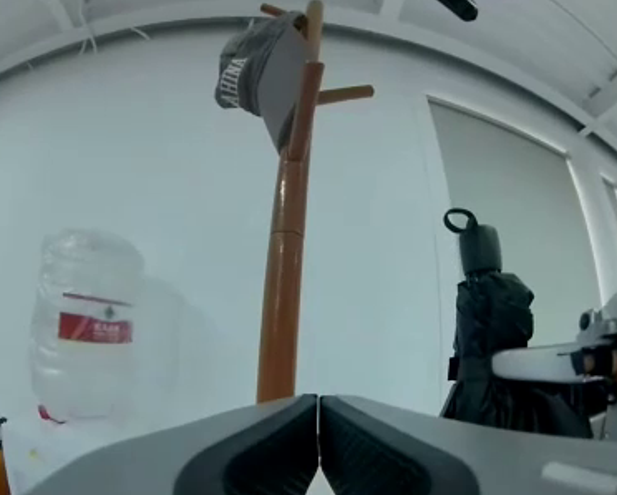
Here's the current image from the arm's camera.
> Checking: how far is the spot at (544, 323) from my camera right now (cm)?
It's 96.1cm away.
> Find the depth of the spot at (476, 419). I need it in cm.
14.9cm from the camera.
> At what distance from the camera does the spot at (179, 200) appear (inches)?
Approximately 32.2in.
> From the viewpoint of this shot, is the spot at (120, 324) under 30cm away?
Nope
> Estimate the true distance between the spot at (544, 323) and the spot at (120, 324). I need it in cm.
I'd say 176.2cm.
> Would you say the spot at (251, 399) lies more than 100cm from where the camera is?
Nope
